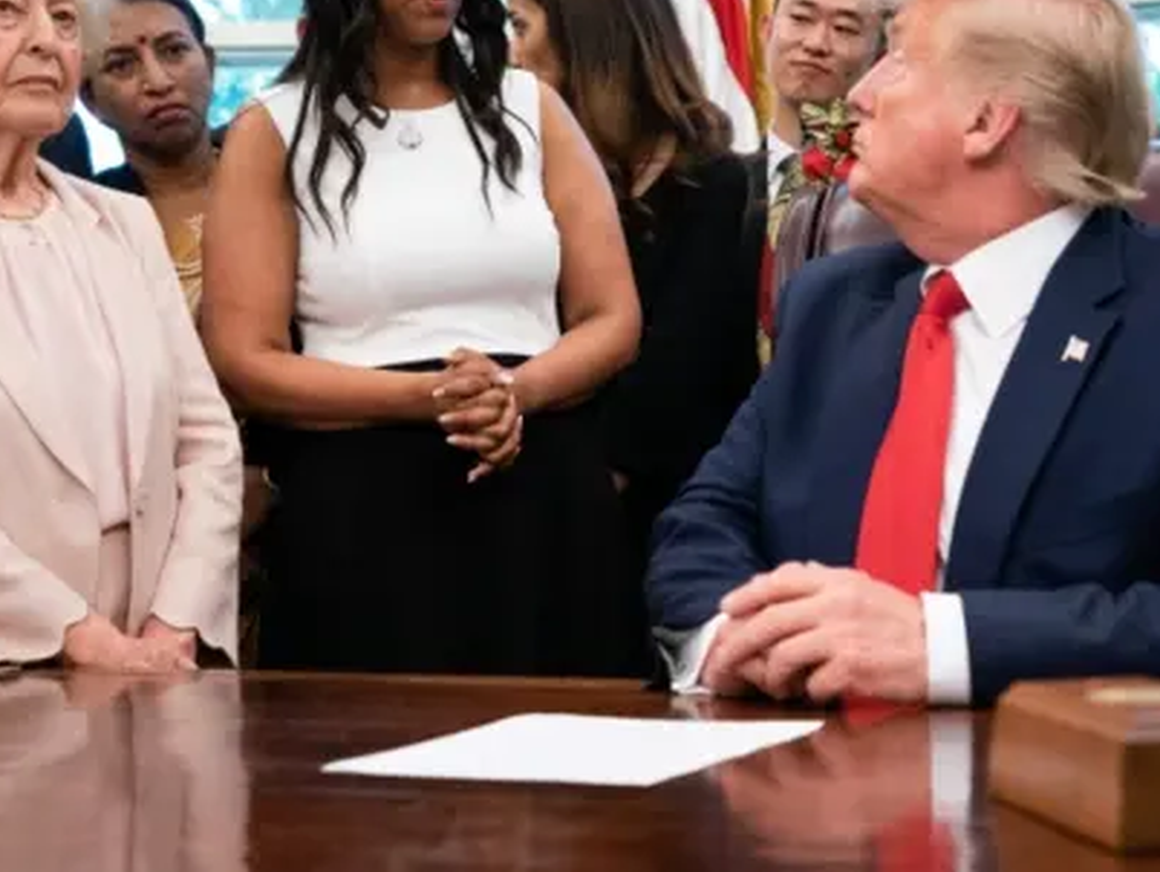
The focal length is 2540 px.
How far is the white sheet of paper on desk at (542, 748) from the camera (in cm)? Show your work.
Opposite edges: (324, 770), (820, 720)
True size: about 32.8 cm
Size in the image = sqrt((820 - 324)^2 + (770 - 720)^2) = 499 px
Depth = focal length * true size / size in the image = 2540 * 32.8 / 499 = 167.0 cm
